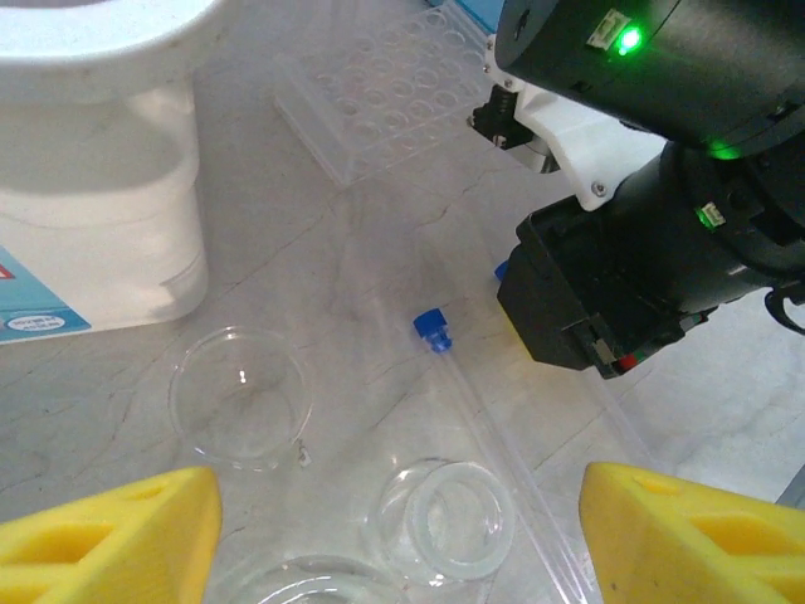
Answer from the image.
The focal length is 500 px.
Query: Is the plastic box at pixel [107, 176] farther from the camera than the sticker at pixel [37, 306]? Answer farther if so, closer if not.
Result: closer
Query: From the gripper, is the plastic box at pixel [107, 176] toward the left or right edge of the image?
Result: left
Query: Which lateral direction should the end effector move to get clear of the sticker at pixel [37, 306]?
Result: right
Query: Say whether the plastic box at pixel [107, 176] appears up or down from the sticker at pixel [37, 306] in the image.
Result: up
